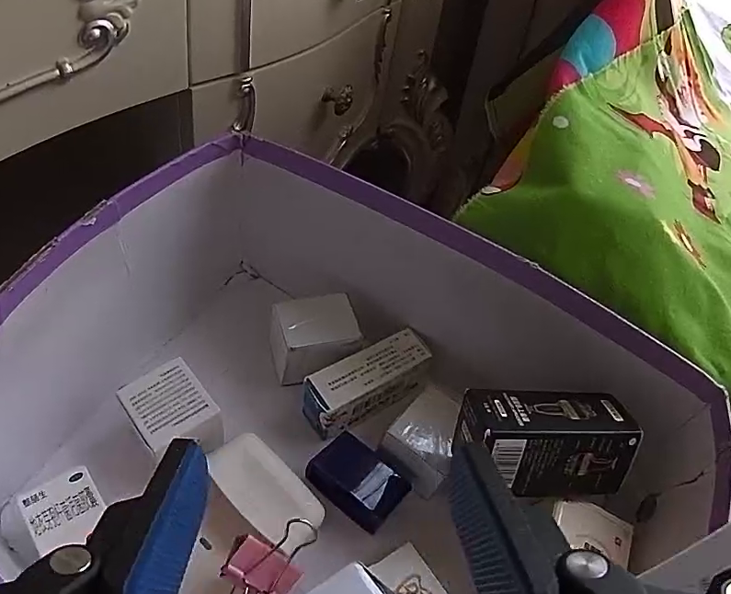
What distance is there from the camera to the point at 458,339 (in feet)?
1.036

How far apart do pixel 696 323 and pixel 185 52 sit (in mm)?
334

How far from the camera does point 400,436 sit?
0.284 m

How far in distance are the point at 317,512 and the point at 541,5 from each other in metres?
0.547

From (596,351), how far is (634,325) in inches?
1.02

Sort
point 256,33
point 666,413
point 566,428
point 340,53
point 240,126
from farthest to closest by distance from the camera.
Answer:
point 340,53 → point 240,126 → point 256,33 → point 666,413 → point 566,428

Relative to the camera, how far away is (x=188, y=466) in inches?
3.97

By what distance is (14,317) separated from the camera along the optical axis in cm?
21.3

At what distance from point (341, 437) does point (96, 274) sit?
5.90 inches

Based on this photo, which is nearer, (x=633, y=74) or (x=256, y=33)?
(x=256, y=33)

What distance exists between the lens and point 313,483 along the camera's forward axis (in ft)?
0.945

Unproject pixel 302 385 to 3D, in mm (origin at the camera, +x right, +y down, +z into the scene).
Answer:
(-36, 52, 329)

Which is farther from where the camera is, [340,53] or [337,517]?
[340,53]

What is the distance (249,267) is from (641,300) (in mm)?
243

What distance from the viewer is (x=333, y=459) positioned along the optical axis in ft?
0.918

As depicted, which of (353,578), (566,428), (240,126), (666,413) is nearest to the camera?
(353,578)

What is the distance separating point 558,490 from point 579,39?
0.969 feet

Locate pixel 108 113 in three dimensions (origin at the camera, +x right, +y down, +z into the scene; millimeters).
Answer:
(-154, -113, 307)

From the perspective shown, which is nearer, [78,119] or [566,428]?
[566,428]

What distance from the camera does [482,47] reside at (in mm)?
586

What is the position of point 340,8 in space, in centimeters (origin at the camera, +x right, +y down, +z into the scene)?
(-1.6, -22.7, 40.5)

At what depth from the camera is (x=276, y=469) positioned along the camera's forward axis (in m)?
0.268

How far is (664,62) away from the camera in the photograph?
428mm
